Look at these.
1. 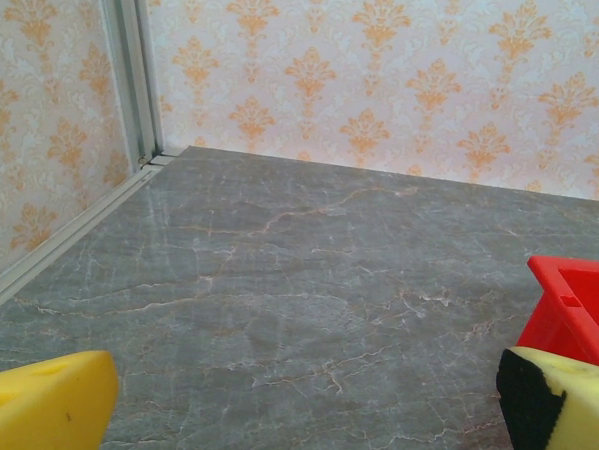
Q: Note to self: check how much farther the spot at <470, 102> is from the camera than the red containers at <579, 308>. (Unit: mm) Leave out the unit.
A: 270
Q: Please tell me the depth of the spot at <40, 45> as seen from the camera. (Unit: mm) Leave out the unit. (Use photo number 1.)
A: 357
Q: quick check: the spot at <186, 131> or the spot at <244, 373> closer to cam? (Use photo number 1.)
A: spot at <244, 373>
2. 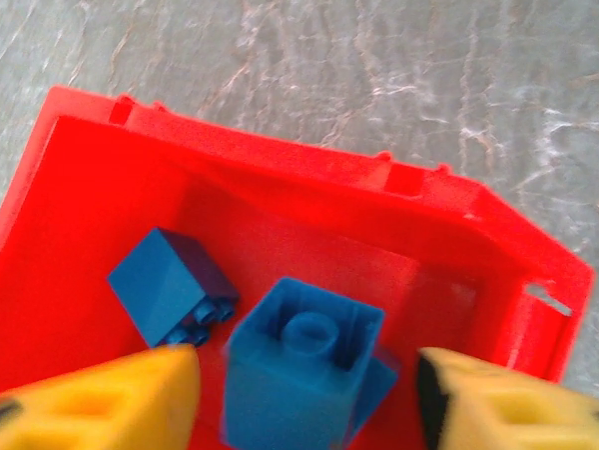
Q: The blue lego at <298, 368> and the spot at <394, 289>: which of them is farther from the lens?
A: spot at <394, 289>
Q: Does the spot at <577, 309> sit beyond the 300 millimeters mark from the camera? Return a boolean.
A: False
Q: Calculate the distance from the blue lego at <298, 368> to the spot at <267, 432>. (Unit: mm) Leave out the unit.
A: 18
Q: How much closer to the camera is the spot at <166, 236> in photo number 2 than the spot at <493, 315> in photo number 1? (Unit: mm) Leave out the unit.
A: 117
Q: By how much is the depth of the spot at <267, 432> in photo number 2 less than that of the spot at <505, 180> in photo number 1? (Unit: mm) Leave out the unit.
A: 379
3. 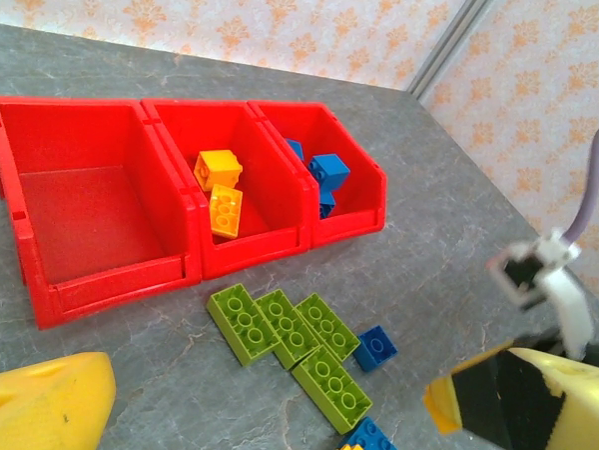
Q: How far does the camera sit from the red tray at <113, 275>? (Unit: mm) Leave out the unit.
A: 282
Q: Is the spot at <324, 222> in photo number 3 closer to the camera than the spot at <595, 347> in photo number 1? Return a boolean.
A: False
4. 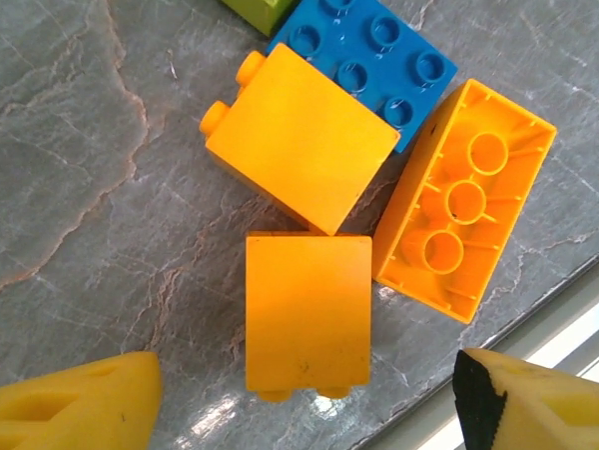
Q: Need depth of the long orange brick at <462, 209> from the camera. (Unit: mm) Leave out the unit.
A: 119
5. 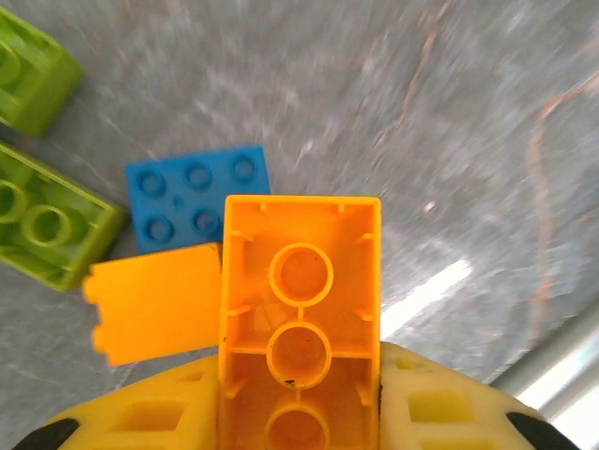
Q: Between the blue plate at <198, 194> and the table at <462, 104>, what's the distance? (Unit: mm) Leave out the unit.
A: 118
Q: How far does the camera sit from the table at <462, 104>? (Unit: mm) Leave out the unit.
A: 168
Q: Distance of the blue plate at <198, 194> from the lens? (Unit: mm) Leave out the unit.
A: 134
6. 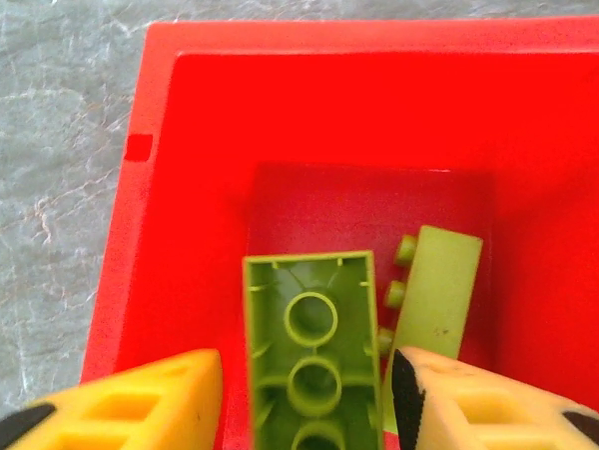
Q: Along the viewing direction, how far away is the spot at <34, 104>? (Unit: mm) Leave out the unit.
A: 199
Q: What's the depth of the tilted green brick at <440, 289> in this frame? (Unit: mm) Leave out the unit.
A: 128
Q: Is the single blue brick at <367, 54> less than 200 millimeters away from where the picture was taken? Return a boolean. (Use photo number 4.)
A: True
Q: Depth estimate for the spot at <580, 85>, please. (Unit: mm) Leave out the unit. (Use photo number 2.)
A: 157
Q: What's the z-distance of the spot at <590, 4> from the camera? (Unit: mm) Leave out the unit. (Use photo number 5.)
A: 177
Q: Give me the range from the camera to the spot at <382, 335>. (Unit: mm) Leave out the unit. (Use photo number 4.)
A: 133
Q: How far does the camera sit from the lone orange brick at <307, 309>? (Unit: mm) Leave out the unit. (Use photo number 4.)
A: 97
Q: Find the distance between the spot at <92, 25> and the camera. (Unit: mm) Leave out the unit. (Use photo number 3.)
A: 552
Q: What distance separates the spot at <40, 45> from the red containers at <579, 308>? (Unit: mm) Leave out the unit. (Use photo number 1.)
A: 454
